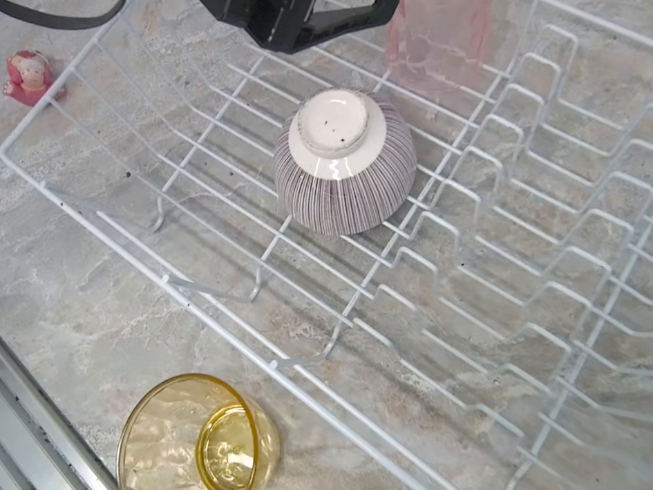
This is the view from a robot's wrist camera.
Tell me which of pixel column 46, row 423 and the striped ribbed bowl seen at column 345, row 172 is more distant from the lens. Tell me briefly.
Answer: Farther: pixel column 46, row 423
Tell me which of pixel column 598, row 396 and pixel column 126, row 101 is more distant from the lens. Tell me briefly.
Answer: Farther: pixel column 126, row 101
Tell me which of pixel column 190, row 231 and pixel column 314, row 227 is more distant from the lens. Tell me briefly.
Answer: Farther: pixel column 190, row 231
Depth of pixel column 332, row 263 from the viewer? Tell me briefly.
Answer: Somewhere near 375 mm.
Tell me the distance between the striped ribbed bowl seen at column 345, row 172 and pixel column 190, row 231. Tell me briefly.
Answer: Close to 162 mm.
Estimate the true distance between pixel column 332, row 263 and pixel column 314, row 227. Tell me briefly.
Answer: It's about 38 mm.
